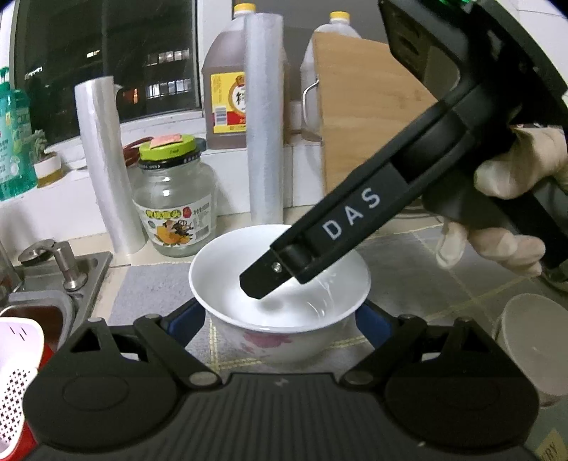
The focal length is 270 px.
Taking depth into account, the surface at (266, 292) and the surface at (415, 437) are 9.9cm apart.
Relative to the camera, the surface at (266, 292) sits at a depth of 12.9cm.
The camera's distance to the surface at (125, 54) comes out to 35.1cm.
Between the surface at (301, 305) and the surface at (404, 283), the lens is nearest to the surface at (301, 305).
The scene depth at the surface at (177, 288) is 27.9cm.
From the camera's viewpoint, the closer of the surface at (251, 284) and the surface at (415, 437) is the surface at (415, 437).
